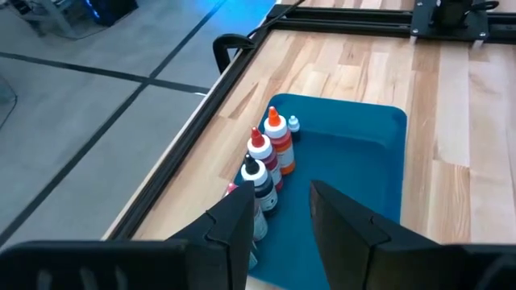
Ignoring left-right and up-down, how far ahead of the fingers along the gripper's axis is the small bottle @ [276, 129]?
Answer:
0.207 meters
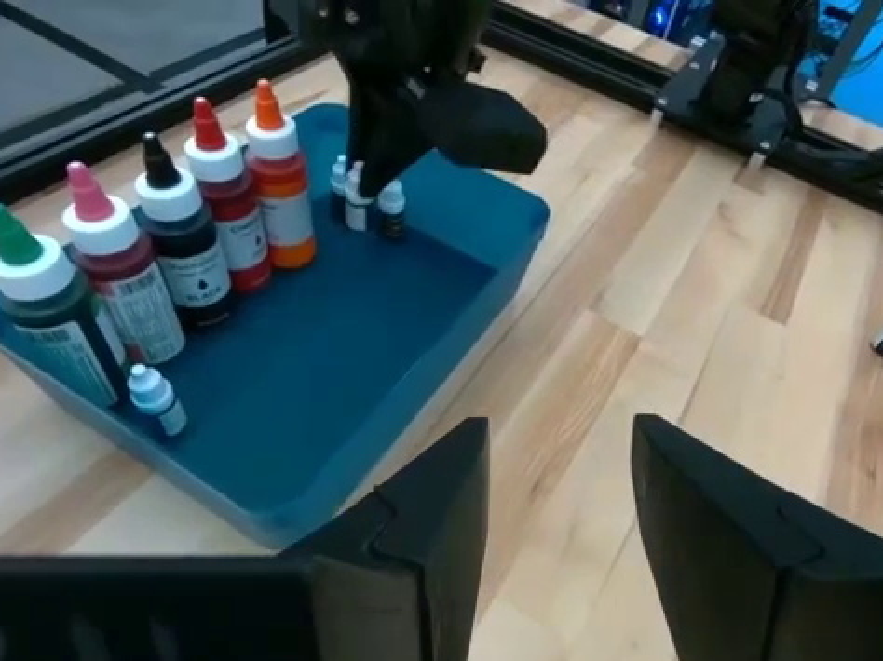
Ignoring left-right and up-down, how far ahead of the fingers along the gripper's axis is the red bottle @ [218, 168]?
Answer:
0.227 meters
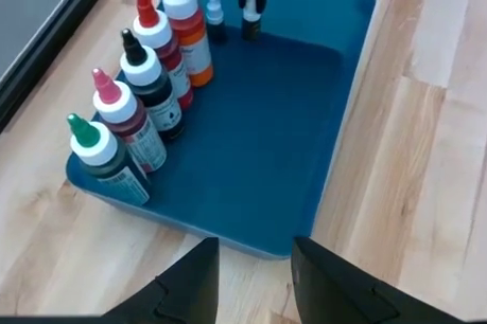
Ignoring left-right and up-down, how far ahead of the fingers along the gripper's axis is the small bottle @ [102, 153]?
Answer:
0.126 meters
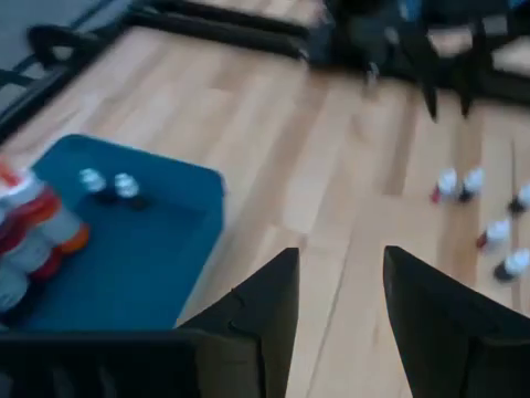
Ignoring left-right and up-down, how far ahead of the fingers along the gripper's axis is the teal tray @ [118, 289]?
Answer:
0.197 meters
